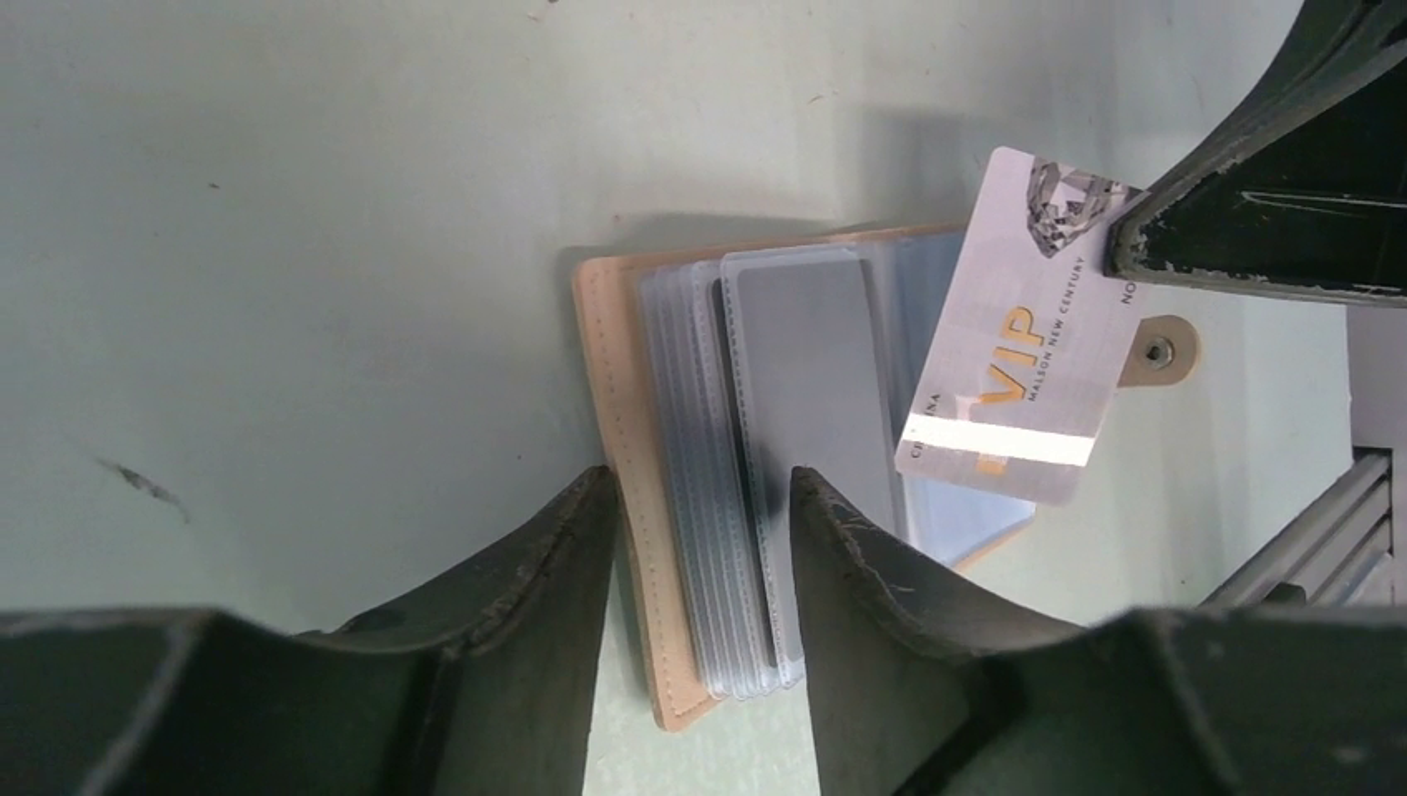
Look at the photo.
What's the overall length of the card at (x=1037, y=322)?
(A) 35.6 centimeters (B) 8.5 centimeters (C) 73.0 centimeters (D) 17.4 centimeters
B
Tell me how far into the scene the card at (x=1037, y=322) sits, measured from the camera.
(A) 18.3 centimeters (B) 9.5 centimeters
A
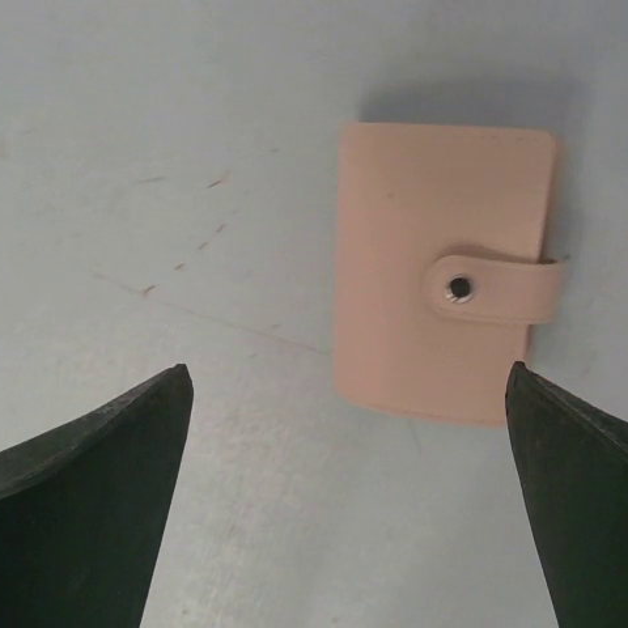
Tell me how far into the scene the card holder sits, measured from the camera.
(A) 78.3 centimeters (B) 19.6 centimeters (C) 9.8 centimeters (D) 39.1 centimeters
B
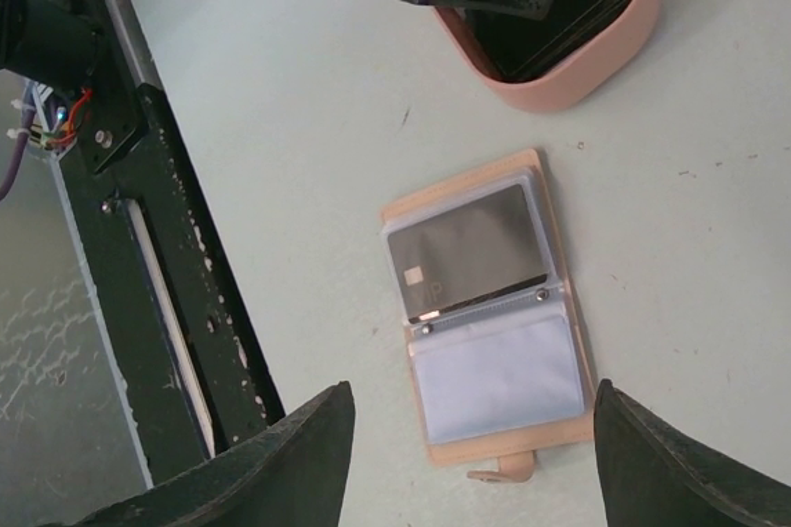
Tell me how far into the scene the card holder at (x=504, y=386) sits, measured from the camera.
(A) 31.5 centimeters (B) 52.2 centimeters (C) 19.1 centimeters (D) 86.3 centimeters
A
